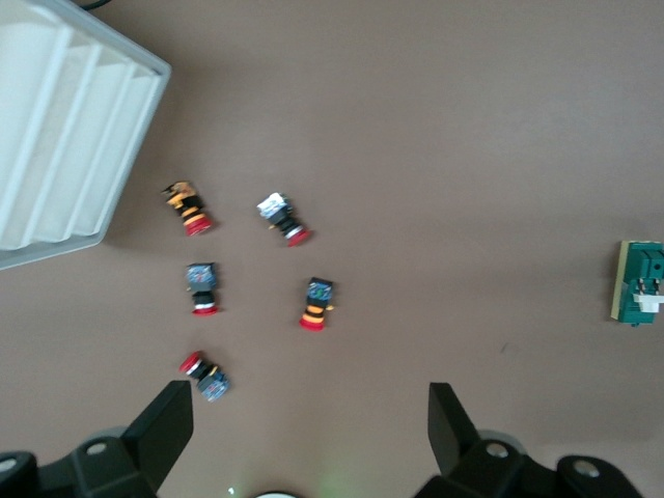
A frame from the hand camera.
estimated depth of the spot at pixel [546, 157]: 572 mm.
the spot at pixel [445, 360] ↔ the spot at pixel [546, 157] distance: 339 mm.
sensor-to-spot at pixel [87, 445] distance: 108 mm.
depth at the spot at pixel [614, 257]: 596 mm.
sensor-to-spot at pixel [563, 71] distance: 550 mm.
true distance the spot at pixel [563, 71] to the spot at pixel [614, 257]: 282 mm.
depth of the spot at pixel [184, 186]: 581 mm.
